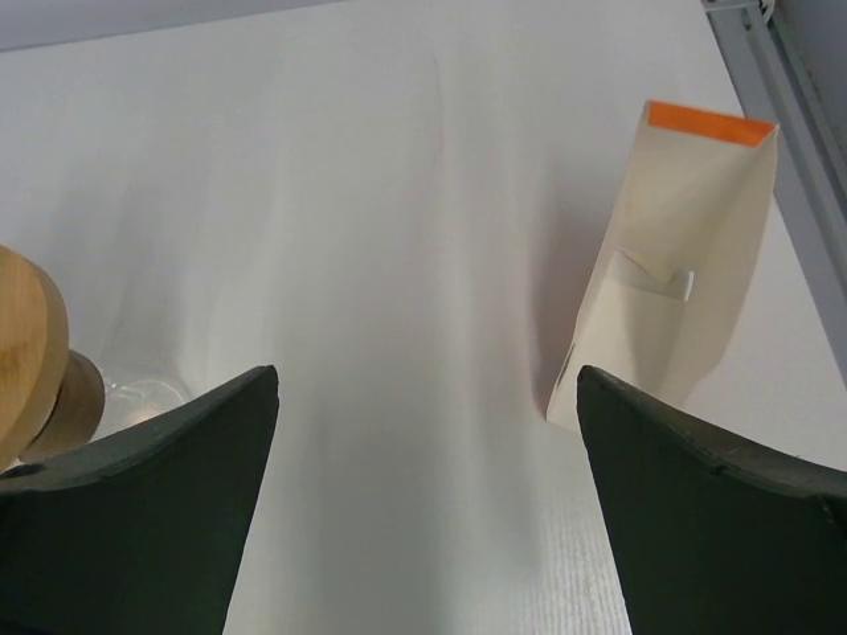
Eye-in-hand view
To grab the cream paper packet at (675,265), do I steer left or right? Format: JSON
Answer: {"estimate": "right"}
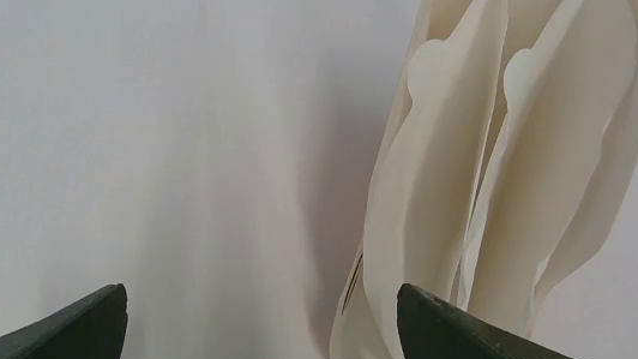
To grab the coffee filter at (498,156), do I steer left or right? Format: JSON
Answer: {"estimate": "right"}
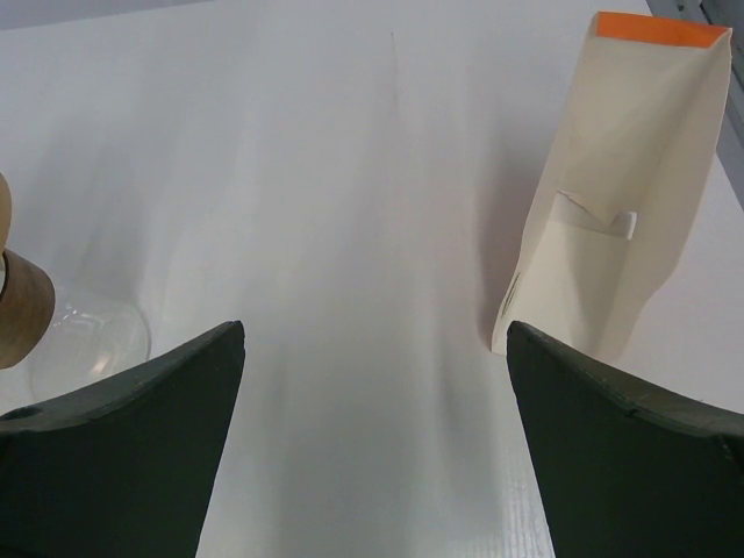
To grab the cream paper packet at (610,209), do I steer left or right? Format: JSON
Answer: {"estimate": "right"}
